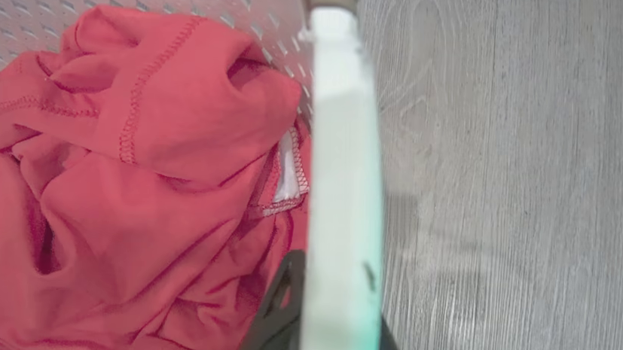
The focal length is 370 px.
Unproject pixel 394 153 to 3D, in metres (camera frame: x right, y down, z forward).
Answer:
(0.082, -0.021, 0.372)

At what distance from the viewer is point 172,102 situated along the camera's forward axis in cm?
11.9

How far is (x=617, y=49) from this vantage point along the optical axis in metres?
0.369

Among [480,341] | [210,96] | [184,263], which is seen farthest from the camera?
[480,341]

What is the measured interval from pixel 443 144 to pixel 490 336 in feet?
0.620

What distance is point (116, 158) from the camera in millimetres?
130

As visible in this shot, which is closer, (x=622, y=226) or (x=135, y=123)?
(x=135, y=123)

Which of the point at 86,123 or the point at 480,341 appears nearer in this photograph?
the point at 86,123

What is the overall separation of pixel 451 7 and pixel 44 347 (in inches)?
17.05

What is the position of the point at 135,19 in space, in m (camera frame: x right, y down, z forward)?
(-0.062, -0.055, 0.134)

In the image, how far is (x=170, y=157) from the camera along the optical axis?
127mm

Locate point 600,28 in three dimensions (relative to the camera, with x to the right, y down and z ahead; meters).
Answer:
(0.293, -0.150, 0.375)

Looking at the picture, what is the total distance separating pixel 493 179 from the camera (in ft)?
1.177

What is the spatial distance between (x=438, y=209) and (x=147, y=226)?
0.288m

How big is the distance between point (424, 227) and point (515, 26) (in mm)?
228

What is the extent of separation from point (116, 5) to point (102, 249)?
0.095 meters

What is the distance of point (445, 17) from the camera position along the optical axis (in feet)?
1.284

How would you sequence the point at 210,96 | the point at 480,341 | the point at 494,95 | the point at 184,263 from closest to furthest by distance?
1. the point at 210,96
2. the point at 184,263
3. the point at 480,341
4. the point at 494,95

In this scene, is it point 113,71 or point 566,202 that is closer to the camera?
point 113,71

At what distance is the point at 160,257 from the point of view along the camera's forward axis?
0.142m

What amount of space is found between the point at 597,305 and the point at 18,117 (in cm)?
45.2

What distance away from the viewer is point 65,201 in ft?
0.471

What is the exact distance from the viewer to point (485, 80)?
1.235 ft
